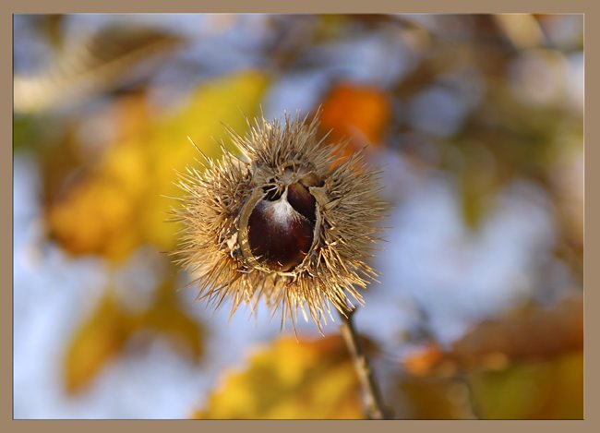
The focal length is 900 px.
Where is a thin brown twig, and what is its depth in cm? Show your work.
Position in the image: (364, 370)
Edge pixels: (341, 313), (380, 418)
Size in the image = √((380 − 341)² + (418 − 313)²) = 112 px
Real size ≈ 3.6 cm
Distance = focal length × real size / size in the image = 900 × 3.6 / 112 = 28.9 cm
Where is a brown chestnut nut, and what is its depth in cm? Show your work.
Position in the image: (282, 228)
Edge pixels: (269, 268), (299, 184)
Size in the image = √((299 − 269)² + (268 − 184)²) = 89 px
Real size ≈ 2.7 cm
Distance = focal length × real size / size in the image = 900 × 2.7 / 89 = 27.3 cm
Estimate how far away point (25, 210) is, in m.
0.40
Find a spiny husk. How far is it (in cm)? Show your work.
Position in the image: (331, 237)
Edge pixels: (184, 202), (374, 245)
Size in the image = √((374 − 184)² + (245 − 202)²) = 195 px
Real size ≈ 6.0 cm
Distance = focal length × real size / size in the image = 900 × 6.0 / 195 = 27.7 cm
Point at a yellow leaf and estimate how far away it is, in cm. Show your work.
Position in the image: (149, 173)
Edge pixels: (67, 250), (259, 73)
Size in the image = √((259 − 67)² + (250 − 73)²) = 261 px
Real size ≈ 11.9 cm
Distance = focal length × real size / size in the image = 900 × 11.9 / 261 = 41.0 cm
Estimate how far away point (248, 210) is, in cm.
27.5
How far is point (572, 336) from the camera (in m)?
0.36
